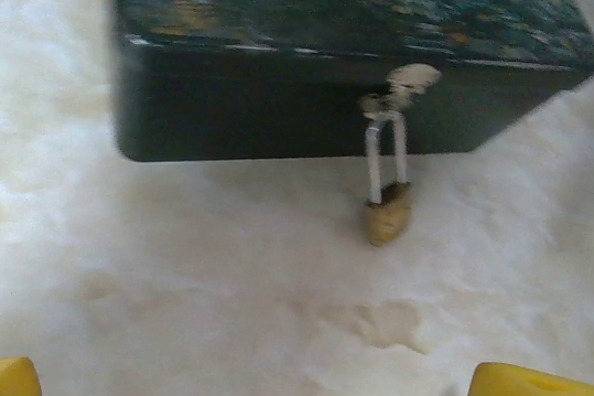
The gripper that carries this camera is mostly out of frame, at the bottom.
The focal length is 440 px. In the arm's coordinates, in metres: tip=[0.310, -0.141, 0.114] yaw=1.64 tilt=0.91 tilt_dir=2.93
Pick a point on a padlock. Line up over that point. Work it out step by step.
Padlock: pixel (388, 210)
Going straight down, the gripper lands at: (170, 394)
Gap right in the image ≈ 0.100 m
Gap up in the image ≈ 0.090 m
Image right, in the arm's axes = (cos(yaw), sin(yaw)) = (cos(1.64), sin(1.64)) = (-0.069, 0.998)
Image up, in the arm's axes = (-sin(yaw), cos(yaw)) = (-0.998, -0.069)
Move = gap right * image right + gap up * image up = 0.100 * (-0.069, 0.998) + 0.090 * (-0.998, -0.069) = (-0.097, 0.094) m
Goal = tip + move = (0.310, -0.141) + (-0.097, 0.094) = (0.213, -0.047) m
Length of the move = sqrt((-0.097)^2 + 0.094^2) = 0.135 m
Lined up to begin with (within 0.02 m)? 0.135 >= 0.02, so no
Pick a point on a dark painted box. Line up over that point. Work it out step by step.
Dark painted box: pixel (346, 22)
Going straight down, the gripper lands at: (170, 394)
Gap right in the image ≈ 0.044 m
Gap up in the image ≈ 0.137 m
Image right, in the arm's axes = (cos(yaw), sin(yaw)) = (cos(1.64), sin(1.64)) = (-0.069, 0.998)
Image up, in the arm's axes = (-sin(yaw), cos(yaw)) = (-0.998, -0.069)
Move = gap right * image right + gap up * image up = 0.044 * (-0.069, 0.998) + 0.137 * (-0.998, -0.069) = (-0.140, 0.034) m
Goal = tip + move = (0.310, -0.141) + (-0.140, 0.034) = (0.170, -0.107) m
Length of the move = sqrt((-0.140)^2 + 0.034^2) = 0.144 m
Lined up to begin with (within 0.02 m)? 0.144 >= 0.02, so no
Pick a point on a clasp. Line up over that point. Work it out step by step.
Clasp: pixel (403, 79)
Going straight down, the gripper lands at: (170, 394)
Gap right in the image ≈ 0.076 m
Gap up in the image ≈ 0.124 m
Image right, in the arm's axes = (cos(yaw), sin(yaw)) = (cos(1.64), sin(1.64)) = (-0.069, 0.998)
Image up, in the arm's axes = (-sin(yaw), cos(yaw)) = (-0.998, -0.069)
Move = gap right * image right + gap up * image up = 0.076 * (-0.069, 0.998) + 0.124 * (-0.998, -0.069) = (-0.129, 0.067) m
Goal = tip + move = (0.310, -0.141) + (-0.129, 0.067) = (0.181, -0.074) m
Length of the move = sqrt((-0.129)^2 + 0.067^2) = 0.145 m
Lined up to begin with (within 0.02 m)? 0.145 >= 0.02, so no
